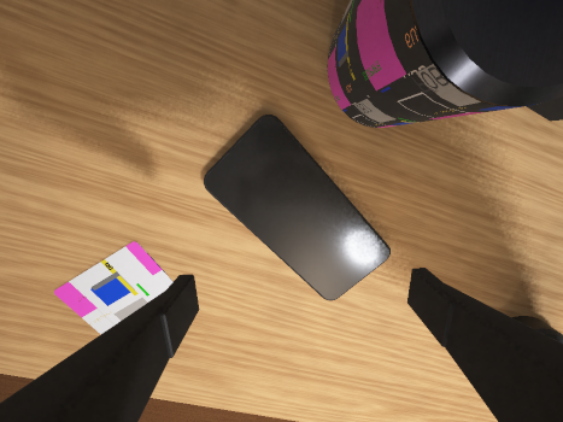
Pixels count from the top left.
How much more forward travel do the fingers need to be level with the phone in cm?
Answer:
Roughly 7.9 centimetres.
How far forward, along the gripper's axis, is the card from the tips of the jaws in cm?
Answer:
Roughly 8.6 centimetres.
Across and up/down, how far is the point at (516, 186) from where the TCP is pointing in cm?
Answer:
17.5 centimetres to the right, then 3.2 centimetres up.
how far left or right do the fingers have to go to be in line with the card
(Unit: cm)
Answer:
14.9 centimetres to the left.
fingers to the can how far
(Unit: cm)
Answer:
Roughly 9.3 centimetres.
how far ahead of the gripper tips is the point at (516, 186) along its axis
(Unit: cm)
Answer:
Roughly 9.0 centimetres.
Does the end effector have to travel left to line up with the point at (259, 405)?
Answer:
Yes.
